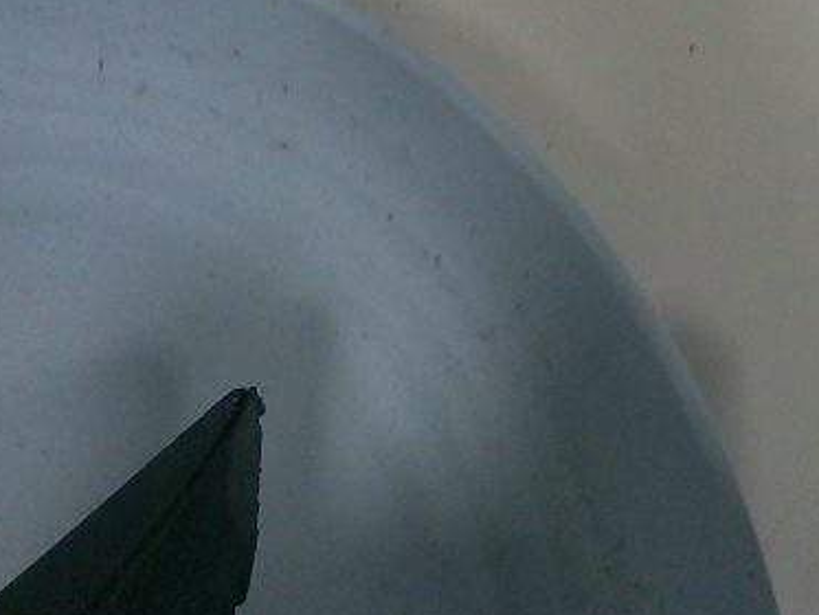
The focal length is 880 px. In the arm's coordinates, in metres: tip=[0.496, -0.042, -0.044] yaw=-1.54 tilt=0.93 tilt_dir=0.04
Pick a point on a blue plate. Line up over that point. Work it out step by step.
Blue plate: at (141, 231)
Where the gripper would land: (575, 408)
Error right in the image: about -0.062 m
Error up in the image: about 0.025 m
Image right, in the arm's axes = (cos(yaw), sin(yaw)) = (cos(-1.54), sin(-1.54)) = (0.031, -1.000)
Image up, in the arm's axes = (-sin(yaw), cos(yaw)) = (1.000, 0.031)
Move = error right * image right + error up * image up = -0.062 * (0.031, -1.000) + 0.025 * (1.000, 0.031) = (0.023, 0.063) m
Target = tip + move = (0.496, -0.042) + (0.023, 0.063) = (0.519, 0.021) m
Length of the move = sqrt(0.023^2 + 0.063^2) = 0.067 m
Lined up before moving (within 0.02 m)? 0.067 >= 0.02, so no
